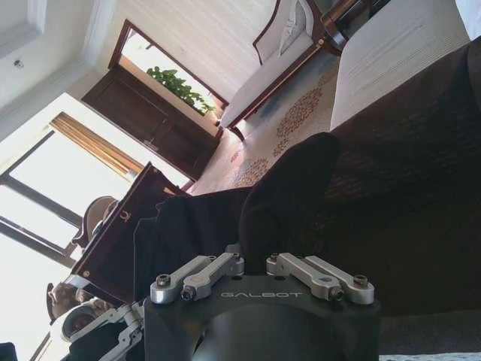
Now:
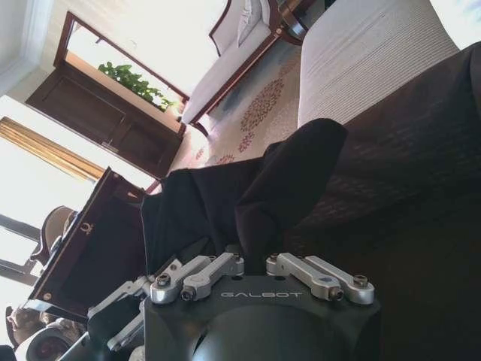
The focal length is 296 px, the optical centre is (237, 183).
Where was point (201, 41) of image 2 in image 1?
[245, 50]
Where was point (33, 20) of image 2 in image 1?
[95, 27]
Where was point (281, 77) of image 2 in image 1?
[320, 87]
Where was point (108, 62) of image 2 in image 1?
[156, 67]
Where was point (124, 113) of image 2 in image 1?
[166, 115]
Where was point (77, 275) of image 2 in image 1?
[113, 258]
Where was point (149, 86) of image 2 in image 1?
[191, 90]
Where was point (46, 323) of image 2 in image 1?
[81, 302]
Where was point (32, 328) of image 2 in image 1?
[68, 305]
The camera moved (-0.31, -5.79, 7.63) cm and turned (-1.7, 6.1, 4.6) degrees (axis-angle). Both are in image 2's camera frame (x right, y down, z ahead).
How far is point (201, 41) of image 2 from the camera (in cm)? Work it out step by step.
Same point in image 1: (245, 50)
Lens distortion: small
Without the rotation = (245, 50) rotated by (1.7, -6.1, -4.6) degrees = (202, 40)
Disparity in x = 202 − 201 = 1 px, too small to triangulate
Depth ≈ 344.7 cm
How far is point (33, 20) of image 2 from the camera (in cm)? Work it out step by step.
Same point in image 1: (95, 27)
Lens distortion: small
Without the rotation = (95, 27) rotated by (1.7, -6.1, -4.6) degrees = (37, 20)
Disparity in x = 37 − 33 = 4 px, too small to triangulate
Depth ≈ 347.7 cm
